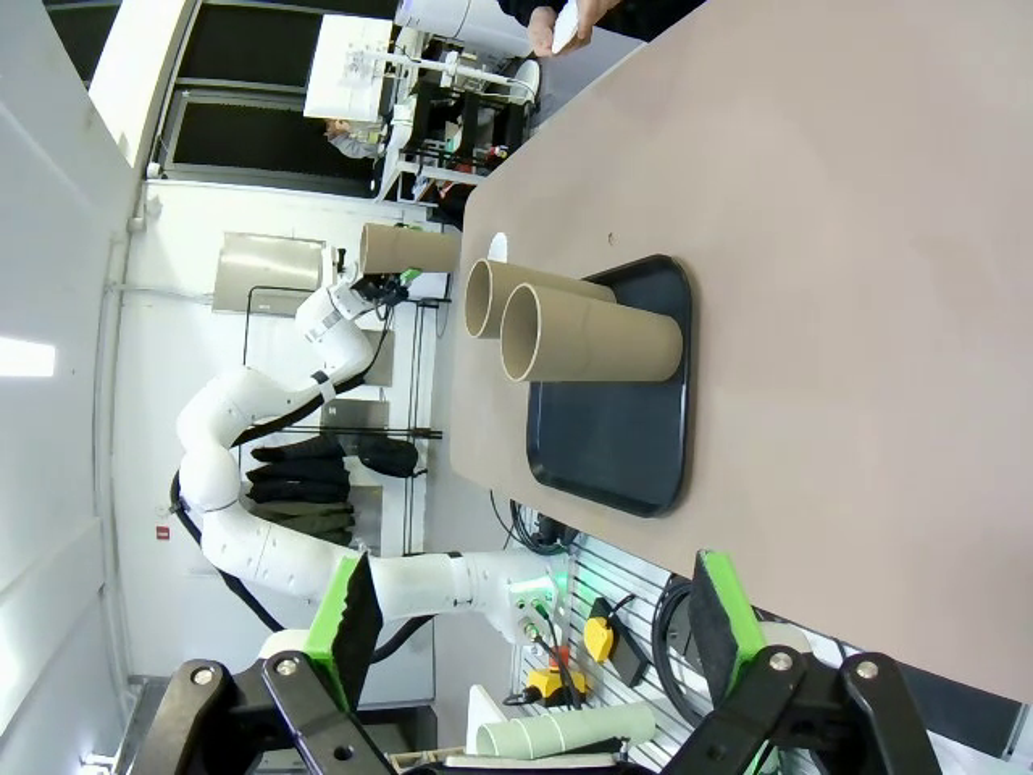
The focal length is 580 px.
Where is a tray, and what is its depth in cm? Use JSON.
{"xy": [607, 443], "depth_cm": 65.8}
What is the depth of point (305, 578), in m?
0.919
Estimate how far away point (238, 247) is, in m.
3.823
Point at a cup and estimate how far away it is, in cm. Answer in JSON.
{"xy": [560, 338], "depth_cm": 47.9}
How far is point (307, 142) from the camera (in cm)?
411.3
